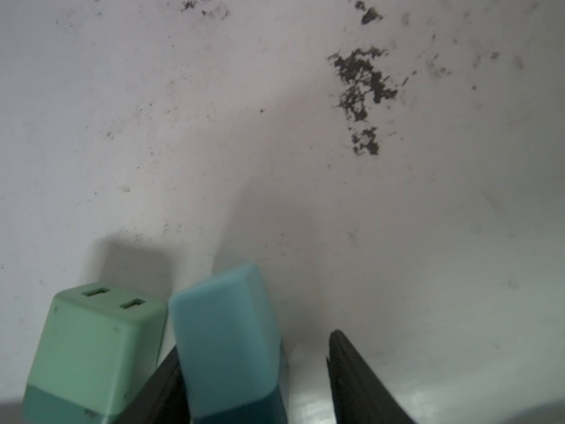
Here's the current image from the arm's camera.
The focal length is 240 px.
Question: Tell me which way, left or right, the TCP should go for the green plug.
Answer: left

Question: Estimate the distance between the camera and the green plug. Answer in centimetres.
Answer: 9.2 cm

